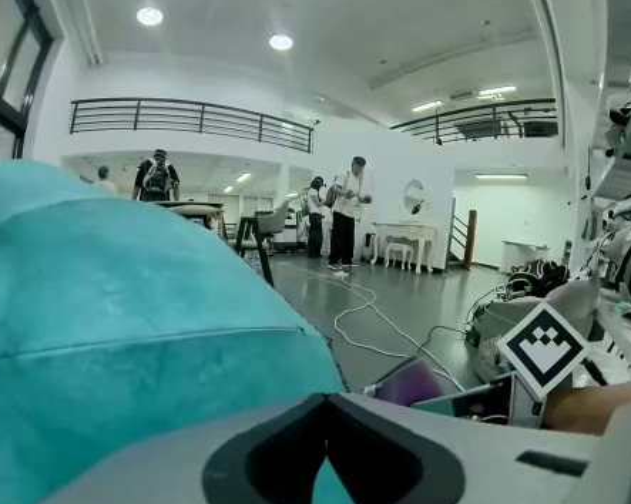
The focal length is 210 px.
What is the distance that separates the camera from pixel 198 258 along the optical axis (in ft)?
0.705

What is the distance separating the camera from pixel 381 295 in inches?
76.82

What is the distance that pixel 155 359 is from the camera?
3.29 inches

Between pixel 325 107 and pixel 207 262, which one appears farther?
pixel 325 107

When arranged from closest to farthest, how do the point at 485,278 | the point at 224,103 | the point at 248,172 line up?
the point at 485,278 → the point at 224,103 → the point at 248,172

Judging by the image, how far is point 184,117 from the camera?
438.6cm

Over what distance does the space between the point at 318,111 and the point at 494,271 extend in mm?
6698

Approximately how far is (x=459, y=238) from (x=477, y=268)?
2.733 ft

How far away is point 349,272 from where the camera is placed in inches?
117.17

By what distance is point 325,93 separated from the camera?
6159 millimetres

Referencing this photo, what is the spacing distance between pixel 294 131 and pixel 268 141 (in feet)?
2.823

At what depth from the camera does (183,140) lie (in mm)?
4450

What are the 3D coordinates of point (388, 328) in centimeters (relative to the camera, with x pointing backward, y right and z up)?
(-124.6, 45.8, -47.0)

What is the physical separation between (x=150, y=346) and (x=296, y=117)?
732.3cm

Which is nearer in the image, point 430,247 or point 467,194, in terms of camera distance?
point 430,247

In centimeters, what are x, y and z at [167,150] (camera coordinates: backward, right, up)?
(-428.2, -334.5, 242.9)

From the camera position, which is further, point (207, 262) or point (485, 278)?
point (485, 278)

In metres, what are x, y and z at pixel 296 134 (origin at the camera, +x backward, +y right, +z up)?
(-6.112, -0.547, 3.479)

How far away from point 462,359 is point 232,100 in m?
6.762

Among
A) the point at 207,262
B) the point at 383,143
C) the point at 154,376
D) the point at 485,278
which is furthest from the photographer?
the point at 383,143

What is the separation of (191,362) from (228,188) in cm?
790.8

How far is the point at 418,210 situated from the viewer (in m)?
3.661

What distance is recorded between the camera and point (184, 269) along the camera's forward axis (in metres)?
0.171
